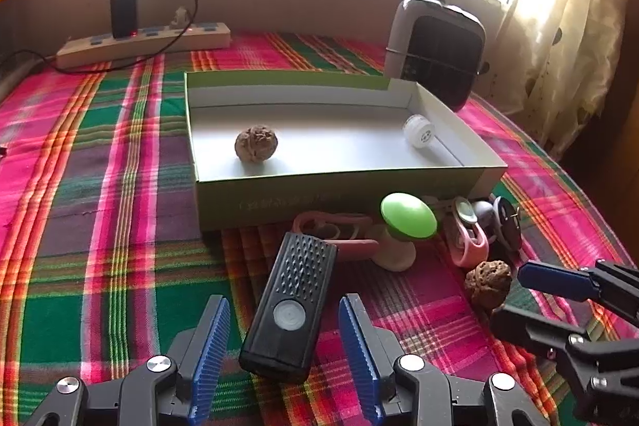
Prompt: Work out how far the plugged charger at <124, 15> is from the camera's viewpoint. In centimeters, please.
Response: Looks like 33.0 centimeters.

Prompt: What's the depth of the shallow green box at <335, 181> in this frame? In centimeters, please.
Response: The shallow green box at <335, 181> sits about 16.7 centimeters away.

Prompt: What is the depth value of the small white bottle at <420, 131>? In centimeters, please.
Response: It's about 25.0 centimeters away.

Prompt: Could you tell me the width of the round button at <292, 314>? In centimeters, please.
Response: It's about 1.3 centimeters across.

